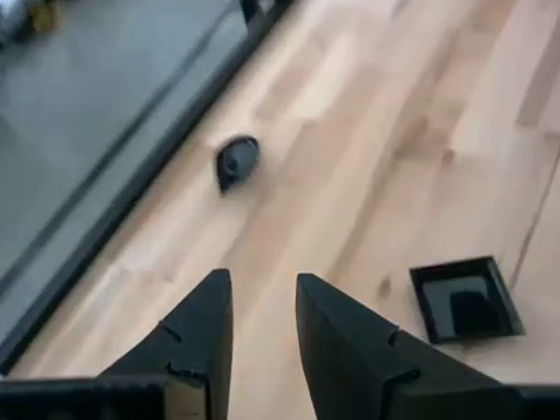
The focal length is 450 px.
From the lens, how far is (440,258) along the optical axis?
37.9cm

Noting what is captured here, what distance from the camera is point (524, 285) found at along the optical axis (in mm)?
353

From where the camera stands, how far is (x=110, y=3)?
8.834 ft

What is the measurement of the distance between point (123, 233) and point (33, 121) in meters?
2.090

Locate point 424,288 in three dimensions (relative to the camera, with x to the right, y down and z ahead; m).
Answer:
(0.110, 0.061, 0.359)

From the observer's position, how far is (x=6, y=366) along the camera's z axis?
0.397 meters

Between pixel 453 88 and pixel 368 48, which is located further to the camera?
pixel 368 48

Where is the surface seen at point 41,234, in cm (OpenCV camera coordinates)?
(-96.3, 10.0, 169.7)

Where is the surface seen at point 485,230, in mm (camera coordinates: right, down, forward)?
(166, 17, 385)

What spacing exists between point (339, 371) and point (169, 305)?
353mm

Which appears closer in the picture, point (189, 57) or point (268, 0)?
point (268, 0)

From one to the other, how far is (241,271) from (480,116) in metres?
0.274

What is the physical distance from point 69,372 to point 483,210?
393mm

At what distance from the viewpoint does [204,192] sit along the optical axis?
0.477m

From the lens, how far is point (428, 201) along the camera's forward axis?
1.352 feet

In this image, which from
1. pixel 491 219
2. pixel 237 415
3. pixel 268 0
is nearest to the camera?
pixel 237 415

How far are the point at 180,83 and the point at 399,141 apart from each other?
1.793 meters

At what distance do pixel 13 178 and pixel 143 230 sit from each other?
1.861 meters

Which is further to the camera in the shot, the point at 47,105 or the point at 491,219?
the point at 47,105

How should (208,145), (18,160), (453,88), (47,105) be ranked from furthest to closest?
(47,105)
(18,160)
(208,145)
(453,88)

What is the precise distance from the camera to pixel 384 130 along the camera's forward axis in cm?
47.1

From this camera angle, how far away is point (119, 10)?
2.622 metres

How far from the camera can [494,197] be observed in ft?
1.312
